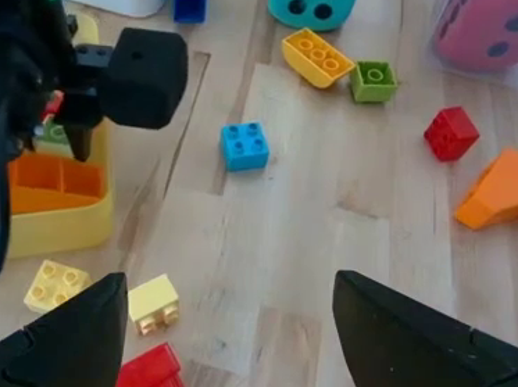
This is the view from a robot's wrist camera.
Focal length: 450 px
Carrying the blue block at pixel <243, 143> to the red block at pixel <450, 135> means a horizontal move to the right in the frame.
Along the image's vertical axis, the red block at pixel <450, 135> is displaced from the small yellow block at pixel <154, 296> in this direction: up.
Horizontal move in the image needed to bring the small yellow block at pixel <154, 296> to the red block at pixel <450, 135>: right.
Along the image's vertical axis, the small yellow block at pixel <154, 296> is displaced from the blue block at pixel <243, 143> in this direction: down.
